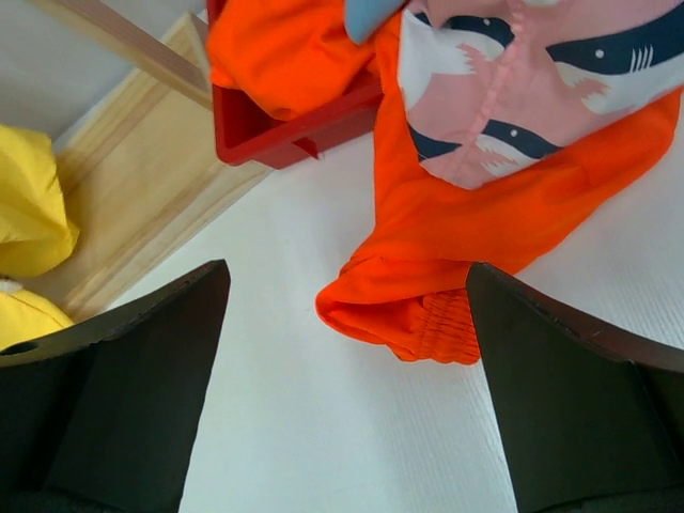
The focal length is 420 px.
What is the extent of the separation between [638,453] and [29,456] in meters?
0.092

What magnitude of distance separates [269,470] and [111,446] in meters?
0.356

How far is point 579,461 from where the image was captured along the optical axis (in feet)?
0.259

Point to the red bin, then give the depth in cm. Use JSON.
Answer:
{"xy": [283, 133], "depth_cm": 36.3}

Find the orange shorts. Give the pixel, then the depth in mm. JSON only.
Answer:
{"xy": [481, 236], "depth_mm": 276}

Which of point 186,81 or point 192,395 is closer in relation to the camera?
point 192,395

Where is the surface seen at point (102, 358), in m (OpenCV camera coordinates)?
(-0.046, 0.019, 0.078)

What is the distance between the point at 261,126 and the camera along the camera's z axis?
445 mm

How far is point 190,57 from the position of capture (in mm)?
505

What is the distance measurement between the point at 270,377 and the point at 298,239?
14.0 cm

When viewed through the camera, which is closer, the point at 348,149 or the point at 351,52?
the point at 351,52

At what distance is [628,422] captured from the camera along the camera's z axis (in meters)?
0.065

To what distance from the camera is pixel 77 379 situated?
0.234ft

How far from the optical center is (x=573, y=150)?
10.55 inches

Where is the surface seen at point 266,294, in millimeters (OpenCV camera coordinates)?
(-83, 36, 435)

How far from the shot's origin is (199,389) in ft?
0.403

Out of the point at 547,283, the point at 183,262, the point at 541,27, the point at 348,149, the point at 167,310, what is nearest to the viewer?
the point at 167,310

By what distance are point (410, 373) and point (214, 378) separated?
22.7 cm

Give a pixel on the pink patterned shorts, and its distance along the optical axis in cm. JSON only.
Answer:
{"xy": [513, 75], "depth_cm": 24.7}

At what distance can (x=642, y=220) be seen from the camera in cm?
27.9
